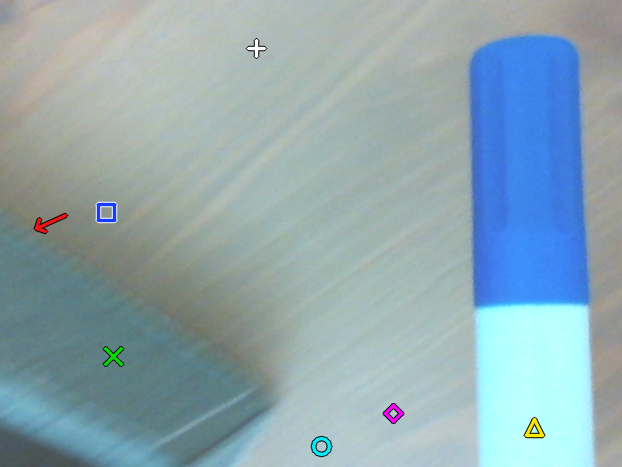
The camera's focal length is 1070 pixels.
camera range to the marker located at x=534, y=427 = 10 centimetres.
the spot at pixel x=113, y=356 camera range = 18 centimetres.
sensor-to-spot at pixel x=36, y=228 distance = 23 centimetres.
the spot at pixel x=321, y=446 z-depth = 22 centimetres.
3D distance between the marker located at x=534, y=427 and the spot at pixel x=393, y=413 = 12 centimetres.
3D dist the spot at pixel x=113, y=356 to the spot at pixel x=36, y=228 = 6 centimetres.
